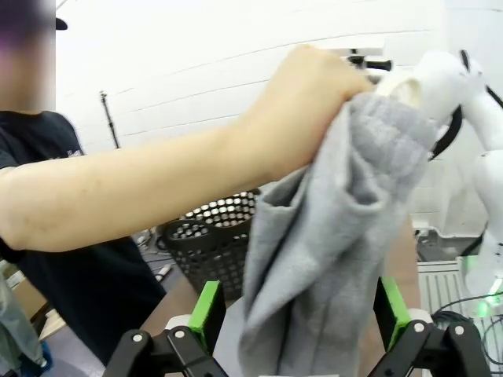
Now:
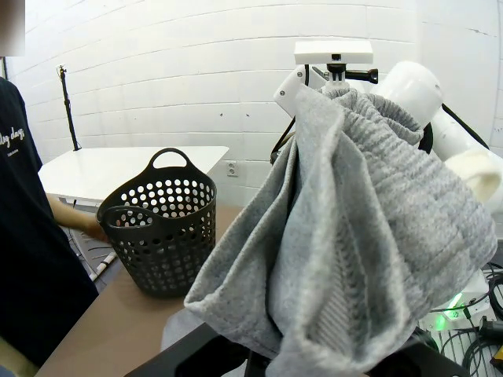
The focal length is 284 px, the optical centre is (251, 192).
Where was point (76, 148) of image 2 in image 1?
hidden
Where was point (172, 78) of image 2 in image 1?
[211, 92]
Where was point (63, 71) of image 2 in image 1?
[103, 95]
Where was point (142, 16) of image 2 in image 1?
[173, 35]
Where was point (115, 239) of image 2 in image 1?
[174, 250]
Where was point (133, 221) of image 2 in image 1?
[189, 232]
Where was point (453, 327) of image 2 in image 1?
[495, 313]
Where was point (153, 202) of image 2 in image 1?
[206, 213]
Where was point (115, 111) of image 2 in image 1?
[160, 129]
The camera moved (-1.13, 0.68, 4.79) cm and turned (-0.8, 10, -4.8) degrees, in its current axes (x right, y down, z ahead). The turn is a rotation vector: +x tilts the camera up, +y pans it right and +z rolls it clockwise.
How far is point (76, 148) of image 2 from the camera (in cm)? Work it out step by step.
Same point in image 1: hidden, so can't triangulate
Estimated depth ≈ 155.8 cm
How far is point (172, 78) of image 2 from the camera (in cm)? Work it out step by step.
Same point in image 1: (211, 92)
Lens distortion: too large to triangulate
Estimated depth ≈ 165.4 cm
